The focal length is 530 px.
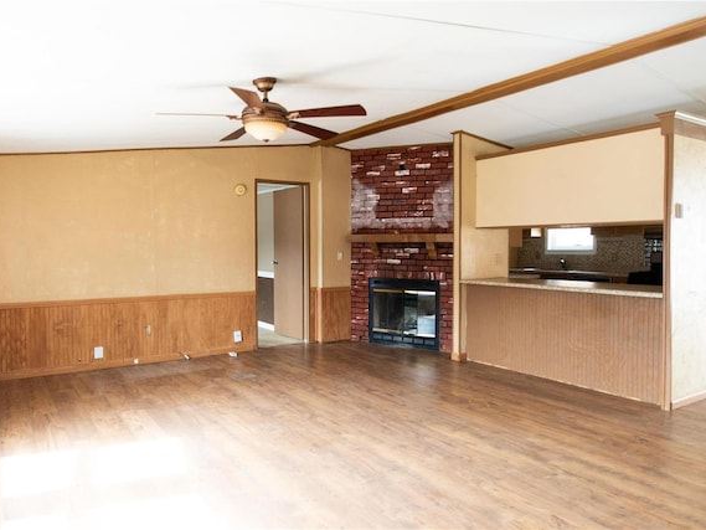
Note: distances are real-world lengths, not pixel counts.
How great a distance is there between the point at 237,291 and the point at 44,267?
1.94 m

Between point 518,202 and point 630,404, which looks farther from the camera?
point 518,202

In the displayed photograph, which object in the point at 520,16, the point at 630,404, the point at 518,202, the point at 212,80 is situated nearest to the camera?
the point at 520,16

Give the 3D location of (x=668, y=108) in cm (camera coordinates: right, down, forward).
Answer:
(259, -128, 435)

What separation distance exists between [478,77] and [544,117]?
4.01 feet

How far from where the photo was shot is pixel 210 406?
13.0 ft

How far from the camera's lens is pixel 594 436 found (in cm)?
332

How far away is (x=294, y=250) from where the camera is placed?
22.2ft

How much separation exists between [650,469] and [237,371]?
3.51 meters

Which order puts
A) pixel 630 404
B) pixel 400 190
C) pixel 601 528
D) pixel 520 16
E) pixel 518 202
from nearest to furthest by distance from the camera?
pixel 601 528, pixel 520 16, pixel 630 404, pixel 518 202, pixel 400 190

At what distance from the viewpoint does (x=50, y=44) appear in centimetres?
251

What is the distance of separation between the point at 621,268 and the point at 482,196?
289cm

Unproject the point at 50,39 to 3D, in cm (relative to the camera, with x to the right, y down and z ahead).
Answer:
(-142, -106, 246)

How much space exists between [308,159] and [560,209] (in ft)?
10.2

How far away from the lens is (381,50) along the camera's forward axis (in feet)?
10.1

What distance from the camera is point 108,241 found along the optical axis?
5253 mm

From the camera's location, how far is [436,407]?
391cm

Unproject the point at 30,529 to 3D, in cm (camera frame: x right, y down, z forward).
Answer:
(-138, 113, 225)

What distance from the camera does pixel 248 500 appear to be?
2500 millimetres

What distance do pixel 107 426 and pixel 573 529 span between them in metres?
2.89

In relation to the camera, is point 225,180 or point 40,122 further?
point 225,180

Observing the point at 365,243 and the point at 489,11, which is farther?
the point at 365,243

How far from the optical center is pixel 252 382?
4637 mm
